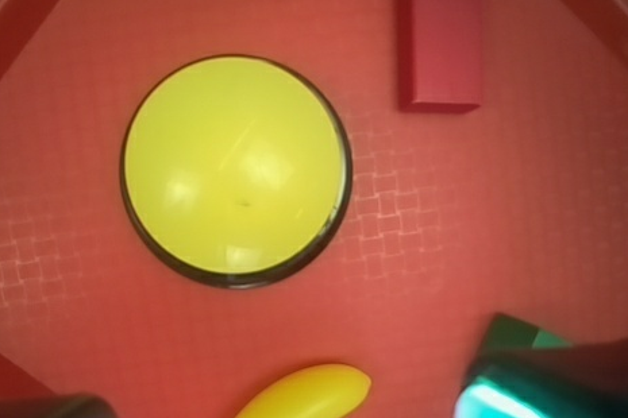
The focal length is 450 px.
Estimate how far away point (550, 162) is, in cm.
18.4
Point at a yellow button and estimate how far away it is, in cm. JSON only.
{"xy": [237, 154], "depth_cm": 13.9}
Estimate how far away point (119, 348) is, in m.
0.18
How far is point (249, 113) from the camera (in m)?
0.14
